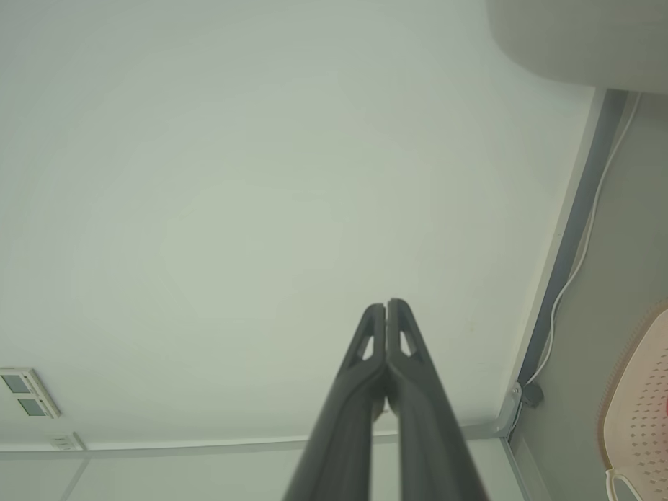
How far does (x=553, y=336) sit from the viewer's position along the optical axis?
2.653 ft

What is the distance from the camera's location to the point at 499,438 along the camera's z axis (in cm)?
98.0

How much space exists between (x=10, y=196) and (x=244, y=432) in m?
0.726

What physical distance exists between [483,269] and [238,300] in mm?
545

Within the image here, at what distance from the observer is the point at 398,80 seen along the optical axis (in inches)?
24.72

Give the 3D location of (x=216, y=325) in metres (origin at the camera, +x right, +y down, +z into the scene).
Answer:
(-0.264, 0.170, 0.836)

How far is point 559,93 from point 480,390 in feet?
2.411

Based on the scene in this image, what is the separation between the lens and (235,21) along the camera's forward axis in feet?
1.965

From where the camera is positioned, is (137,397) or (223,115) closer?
(223,115)

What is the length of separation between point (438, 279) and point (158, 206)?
1.901ft

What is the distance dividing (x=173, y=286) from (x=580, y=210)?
875mm

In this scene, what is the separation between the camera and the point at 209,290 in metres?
0.797

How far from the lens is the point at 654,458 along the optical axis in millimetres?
420

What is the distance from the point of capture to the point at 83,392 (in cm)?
92.3

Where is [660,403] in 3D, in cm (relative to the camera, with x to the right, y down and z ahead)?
(44.9, 21.0, 41.5)

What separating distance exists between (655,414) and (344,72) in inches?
27.99

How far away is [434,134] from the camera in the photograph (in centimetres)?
66.1

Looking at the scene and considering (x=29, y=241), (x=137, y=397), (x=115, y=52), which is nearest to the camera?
(x=115, y=52)

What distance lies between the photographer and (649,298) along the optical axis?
1.709 ft

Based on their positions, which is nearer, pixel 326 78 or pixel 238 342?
pixel 326 78

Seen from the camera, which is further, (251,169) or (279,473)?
(279,473)

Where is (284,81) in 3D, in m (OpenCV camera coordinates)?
(-0.080, -0.281, 0.631)

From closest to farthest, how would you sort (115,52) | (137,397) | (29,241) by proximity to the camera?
(115,52) < (29,241) < (137,397)
